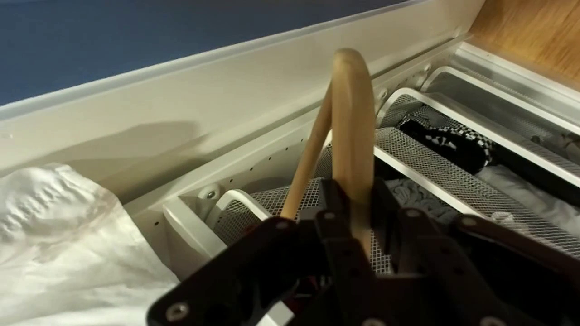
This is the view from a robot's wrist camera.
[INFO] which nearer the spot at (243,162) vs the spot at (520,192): The spot at (243,162).
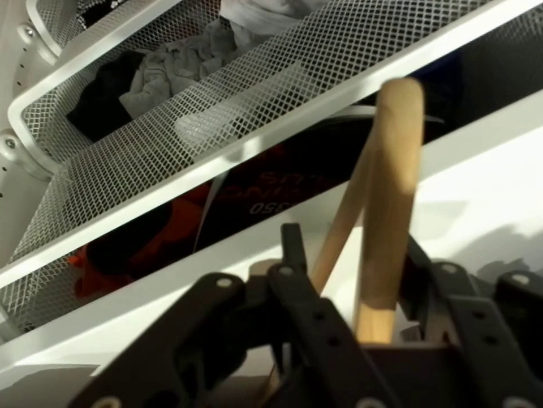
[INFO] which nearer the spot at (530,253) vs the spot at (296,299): The spot at (296,299).
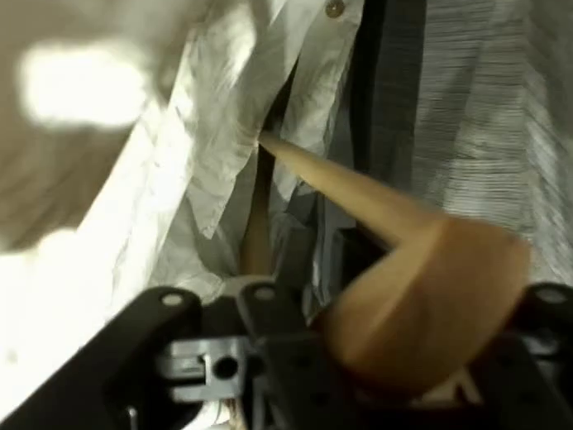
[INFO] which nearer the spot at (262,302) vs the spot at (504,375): The spot at (504,375).
